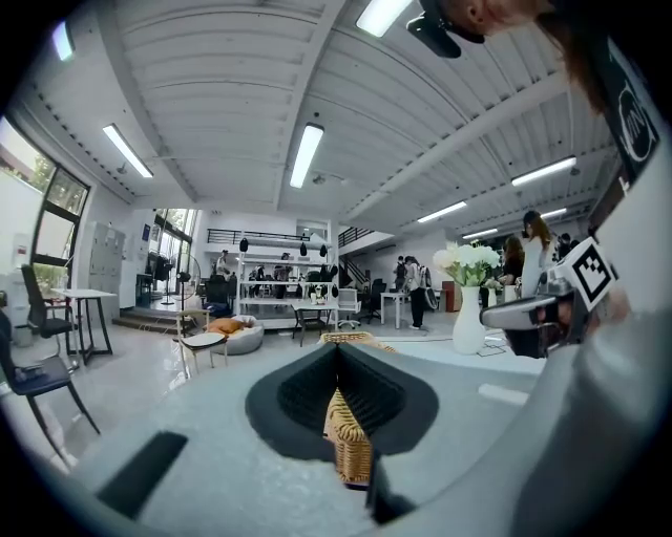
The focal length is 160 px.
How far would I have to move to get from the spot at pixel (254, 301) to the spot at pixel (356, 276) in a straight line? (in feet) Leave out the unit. 12.5
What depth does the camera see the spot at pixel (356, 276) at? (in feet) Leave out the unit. 18.9
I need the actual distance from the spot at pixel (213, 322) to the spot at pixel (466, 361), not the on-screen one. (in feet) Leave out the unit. 9.6
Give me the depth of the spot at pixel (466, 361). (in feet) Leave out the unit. 1.1
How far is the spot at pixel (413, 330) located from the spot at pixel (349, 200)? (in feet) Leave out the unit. 10.7
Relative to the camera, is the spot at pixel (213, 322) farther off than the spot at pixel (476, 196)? no
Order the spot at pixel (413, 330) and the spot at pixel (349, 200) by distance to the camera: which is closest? spot at pixel (413, 330)
